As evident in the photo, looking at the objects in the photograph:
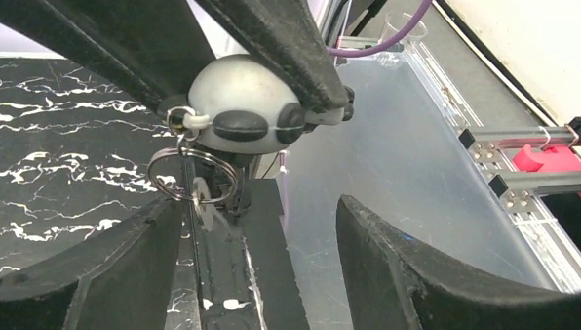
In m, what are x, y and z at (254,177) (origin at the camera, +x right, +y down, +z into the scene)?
(-0.053, 0.017, 0.618)

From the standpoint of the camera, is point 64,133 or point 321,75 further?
point 64,133

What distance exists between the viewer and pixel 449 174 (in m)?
0.740

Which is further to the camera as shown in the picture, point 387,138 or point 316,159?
point 387,138

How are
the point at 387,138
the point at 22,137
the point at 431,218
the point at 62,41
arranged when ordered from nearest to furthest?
the point at 62,41, the point at 22,137, the point at 431,218, the point at 387,138

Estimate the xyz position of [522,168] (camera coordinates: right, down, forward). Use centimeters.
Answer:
(42.5, 0.5, 79.9)

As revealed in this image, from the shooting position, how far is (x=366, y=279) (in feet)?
0.359

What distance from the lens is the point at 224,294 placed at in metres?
0.498

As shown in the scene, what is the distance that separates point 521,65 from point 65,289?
2.903 metres

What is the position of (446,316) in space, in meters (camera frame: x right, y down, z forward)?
(0.023, 0.022, 0.063)

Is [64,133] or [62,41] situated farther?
[64,133]

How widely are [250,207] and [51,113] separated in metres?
0.329

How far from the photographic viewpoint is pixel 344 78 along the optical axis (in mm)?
845

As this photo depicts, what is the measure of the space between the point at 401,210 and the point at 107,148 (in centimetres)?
44.3

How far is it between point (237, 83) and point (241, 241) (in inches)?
18.81

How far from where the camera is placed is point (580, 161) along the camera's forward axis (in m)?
0.850

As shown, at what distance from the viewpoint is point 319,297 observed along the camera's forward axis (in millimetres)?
525

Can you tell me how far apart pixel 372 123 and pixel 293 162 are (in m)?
0.195

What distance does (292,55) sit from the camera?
91 mm

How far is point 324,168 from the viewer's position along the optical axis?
671 mm

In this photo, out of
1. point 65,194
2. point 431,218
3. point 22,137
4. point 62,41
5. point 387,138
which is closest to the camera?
point 62,41

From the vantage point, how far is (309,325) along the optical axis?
49.9cm

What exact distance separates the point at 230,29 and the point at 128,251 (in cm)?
5.3
